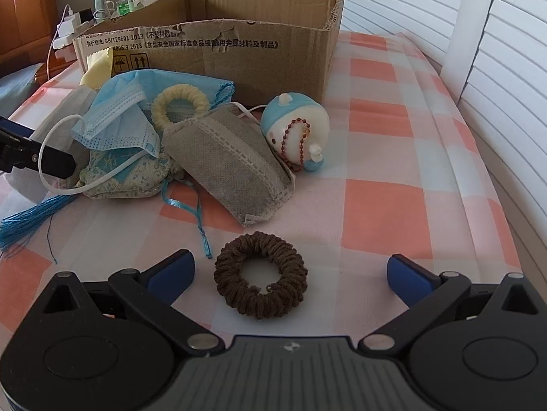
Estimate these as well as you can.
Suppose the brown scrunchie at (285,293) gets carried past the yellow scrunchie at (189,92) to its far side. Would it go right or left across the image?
Left
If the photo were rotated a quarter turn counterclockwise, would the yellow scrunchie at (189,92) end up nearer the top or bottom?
Bottom
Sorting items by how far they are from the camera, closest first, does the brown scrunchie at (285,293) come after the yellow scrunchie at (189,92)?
No
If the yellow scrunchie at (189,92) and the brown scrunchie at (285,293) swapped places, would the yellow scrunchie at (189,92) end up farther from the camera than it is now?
No
